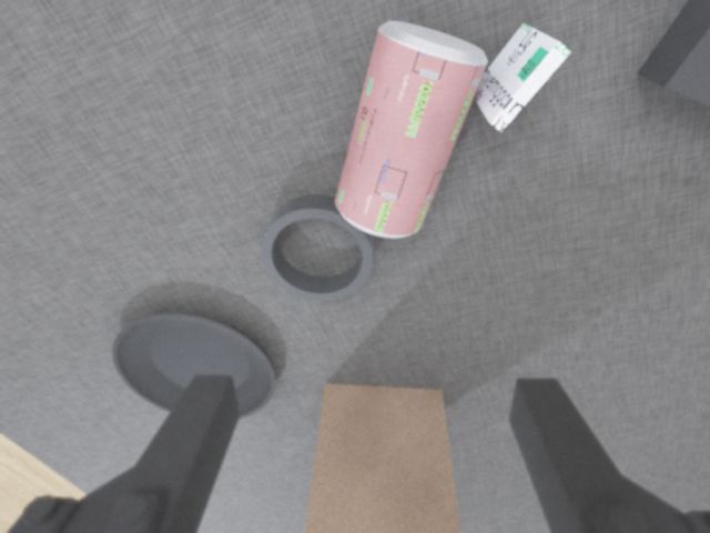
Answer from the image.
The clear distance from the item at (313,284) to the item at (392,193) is 1.2 centimeters.
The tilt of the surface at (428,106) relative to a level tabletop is 6 degrees.
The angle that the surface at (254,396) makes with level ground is 31 degrees.
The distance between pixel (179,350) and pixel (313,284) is 18.6 centimeters.
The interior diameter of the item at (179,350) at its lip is 16.3 centimeters.
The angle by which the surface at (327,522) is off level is 90 degrees.
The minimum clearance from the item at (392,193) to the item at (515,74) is 0.6 centimeters.
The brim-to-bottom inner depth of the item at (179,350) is 1.6 centimeters.
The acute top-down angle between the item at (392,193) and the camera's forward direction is 10 degrees.
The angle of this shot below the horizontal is 54 degrees.
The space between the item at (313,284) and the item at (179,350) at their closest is 8.0 centimeters.
